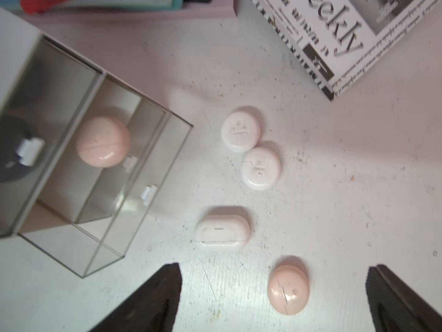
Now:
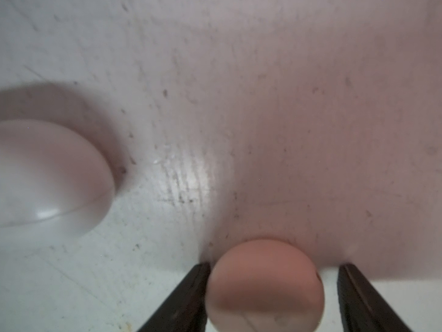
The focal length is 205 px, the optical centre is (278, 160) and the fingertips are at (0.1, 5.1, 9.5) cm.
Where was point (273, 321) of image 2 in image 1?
[291, 300]
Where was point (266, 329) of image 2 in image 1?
[289, 304]
